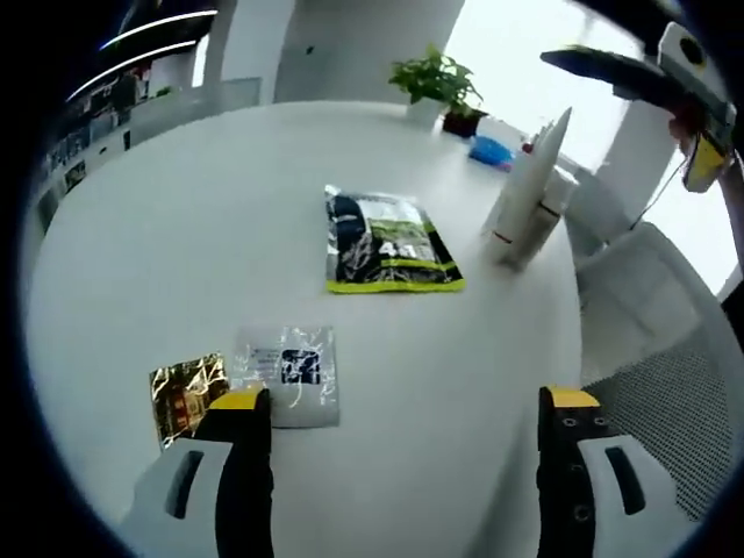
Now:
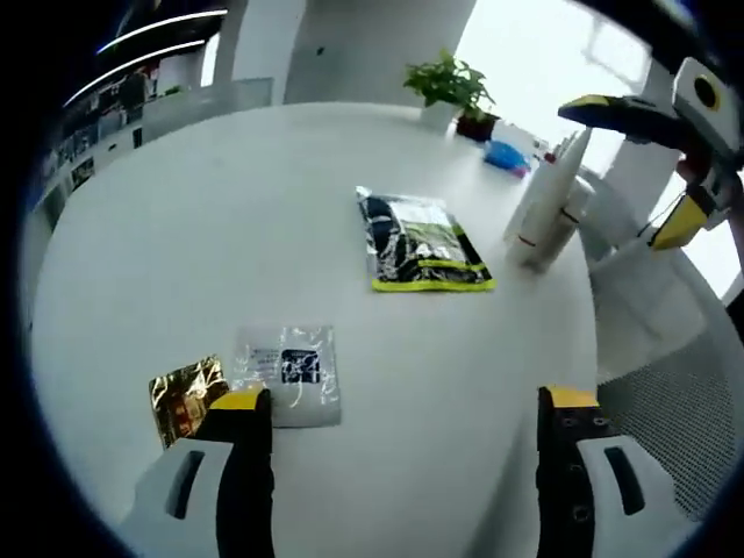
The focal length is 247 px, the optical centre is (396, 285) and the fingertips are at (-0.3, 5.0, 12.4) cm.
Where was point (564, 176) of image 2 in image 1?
[541, 166]
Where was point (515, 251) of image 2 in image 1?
[490, 249]
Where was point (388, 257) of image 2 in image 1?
[351, 257]
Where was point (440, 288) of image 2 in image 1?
[404, 289]
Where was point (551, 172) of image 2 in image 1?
[528, 163]
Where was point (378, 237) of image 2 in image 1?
[342, 236]
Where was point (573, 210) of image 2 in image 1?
[552, 203]
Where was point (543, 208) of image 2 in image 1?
[518, 202]
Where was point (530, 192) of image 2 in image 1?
[507, 185]
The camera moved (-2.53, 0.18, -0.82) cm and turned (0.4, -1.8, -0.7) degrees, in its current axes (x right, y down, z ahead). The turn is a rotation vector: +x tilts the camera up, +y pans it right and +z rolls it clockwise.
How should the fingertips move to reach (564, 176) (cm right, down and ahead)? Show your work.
Same point in image 1: (541, 166)
Lens distortion: too large to triangulate
Depth by eye ≈ 17.7 cm
Right of the camera ≈ 15.9 cm
Down from the camera ≈ -10.4 cm
From the fingertips = (right, down, depth) - fingertips = (15.9, -10.4, 17.7) - (-0.3, 5.0, 12.4) = (16.2, -15.4, 5.3) cm
Between the fingers? no
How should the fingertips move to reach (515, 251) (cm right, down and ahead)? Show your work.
Same point in image 1: (490, 249)
Lens distortion: too large to triangulate
Depth by eye ≈ 25.6 cm
Right of the camera ≈ 13.6 cm
Down from the camera ≈ -3.9 cm
From the fingertips = (right, down, depth) - fingertips = (13.6, -3.9, 25.6) - (-0.3, 5.0, 12.4) = (13.9, -8.9, 13.2) cm
Between the fingers? no
